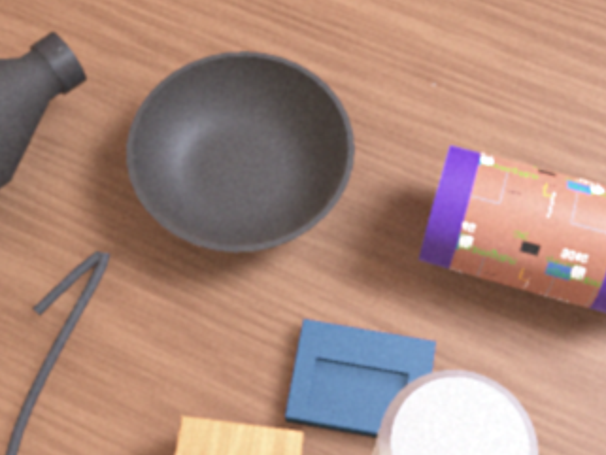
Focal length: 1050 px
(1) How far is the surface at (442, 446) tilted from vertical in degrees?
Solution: 90
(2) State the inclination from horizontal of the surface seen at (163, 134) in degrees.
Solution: 47
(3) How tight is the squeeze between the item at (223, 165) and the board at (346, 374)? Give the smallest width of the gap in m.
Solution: 0.036
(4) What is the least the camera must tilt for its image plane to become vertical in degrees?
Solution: 66
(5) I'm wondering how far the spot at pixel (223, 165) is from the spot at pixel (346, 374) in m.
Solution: 0.126
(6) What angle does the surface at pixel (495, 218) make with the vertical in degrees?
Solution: 64
